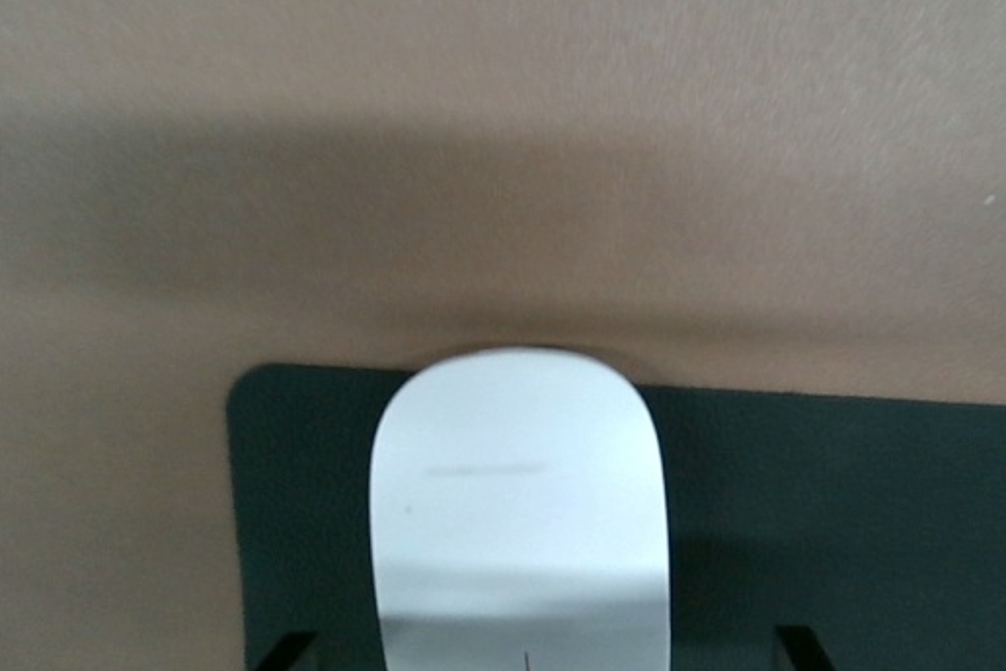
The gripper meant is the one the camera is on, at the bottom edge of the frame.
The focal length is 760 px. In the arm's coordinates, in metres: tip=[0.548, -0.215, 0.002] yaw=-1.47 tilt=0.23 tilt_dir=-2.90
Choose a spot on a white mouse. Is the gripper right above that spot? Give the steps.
White mouse: at (523, 562)
Going straight down, the gripper lands at: (553, 643)
Offset right in the picture ≈ -0.005 m
Offset up in the picture ≈ 0.023 m
Picture right, in the arm's axes = (cos(yaw), sin(yaw)) = (cos(-1.47), sin(-1.47)) = (0.101, -0.995)
Picture up, in the arm's axes = (-sin(yaw), cos(yaw)) = (0.995, 0.101)
Move = offset right × picture right + offset up × picture up = -0.005 × (0.101, -0.995) + 0.023 × (0.995, 0.101) = (0.022, 0.007) m
Target = tip + move = (0.548, -0.215) + (0.022, 0.007) = (0.570, -0.208) m
Distance to move = √(0.022² + 0.007²) = 0.023 m
Lined up (within 0.02 m)? 0.023 ≥ 0.02, so no
